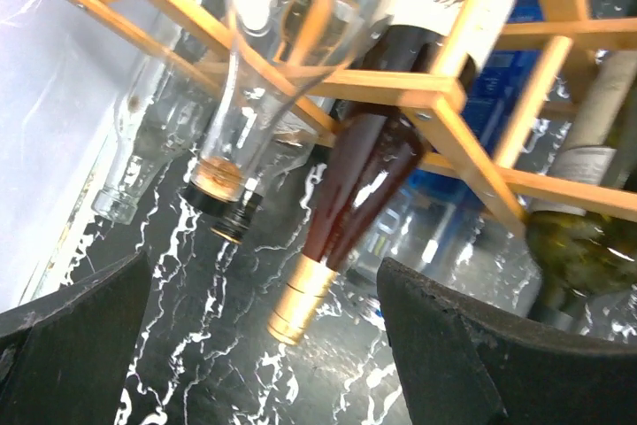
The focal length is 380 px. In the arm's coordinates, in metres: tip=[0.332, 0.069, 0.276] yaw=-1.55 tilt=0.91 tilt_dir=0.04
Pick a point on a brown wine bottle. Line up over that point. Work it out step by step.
Brown wine bottle: pixel (359, 178)
Spot straight below the gripper: (270, 239)
Gap right in the image: about 0.061 m
Gap up in the image: about 0.046 m
Image right, in the arm's axes = (cos(yaw), sin(yaw)) = (cos(-1.55), sin(-1.55)) = (0.021, -1.000)
Image up, in the arm's axes = (-sin(yaw), cos(yaw)) = (1.000, 0.021)
Move = gap right * image right + gap up * image up = 0.061 * (0.021, -1.000) + 0.046 * (1.000, 0.021) = (0.047, -0.060) m
Target = tip + move = (0.332, 0.069) + (0.047, -0.060) = (0.379, 0.009) m
Distance to move = sqrt(0.047^2 + (-0.060)^2) = 0.076 m
Lined up to begin with (within 0.02 m)? 0.076 >= 0.02, so no
